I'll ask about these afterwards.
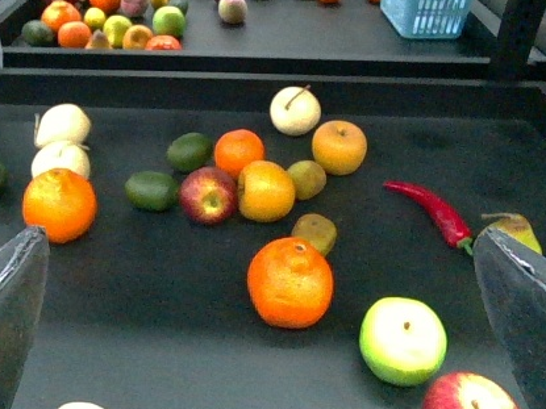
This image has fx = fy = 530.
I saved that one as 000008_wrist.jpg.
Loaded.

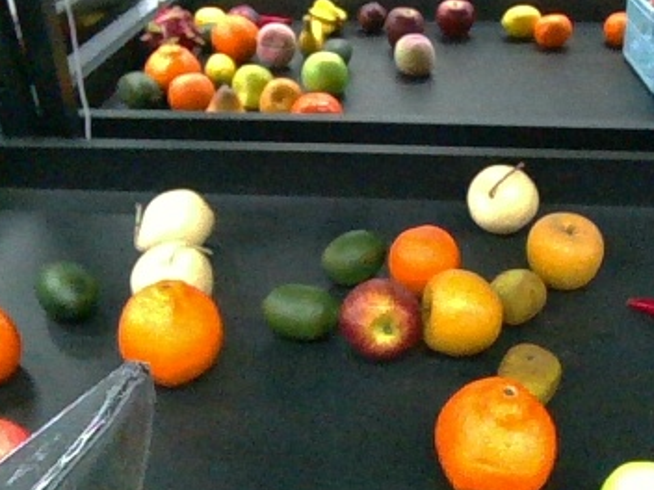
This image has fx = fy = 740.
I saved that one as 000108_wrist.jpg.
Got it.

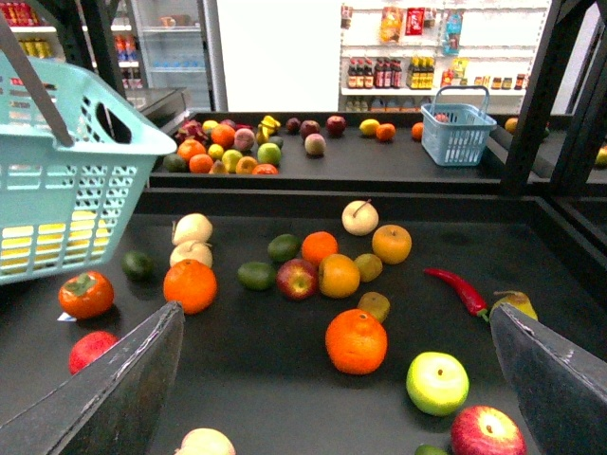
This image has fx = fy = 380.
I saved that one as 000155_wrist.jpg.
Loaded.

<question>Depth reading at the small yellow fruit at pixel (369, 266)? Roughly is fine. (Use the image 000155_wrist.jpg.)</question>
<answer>Relative to the camera, the small yellow fruit at pixel (369, 266) sits at a depth of 31 inches.</answer>
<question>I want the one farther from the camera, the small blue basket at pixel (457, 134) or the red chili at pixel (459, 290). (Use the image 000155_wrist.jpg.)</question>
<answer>Checking the small blue basket at pixel (457, 134) against the red chili at pixel (459, 290), the farther from the camera turns out to be the small blue basket.</answer>
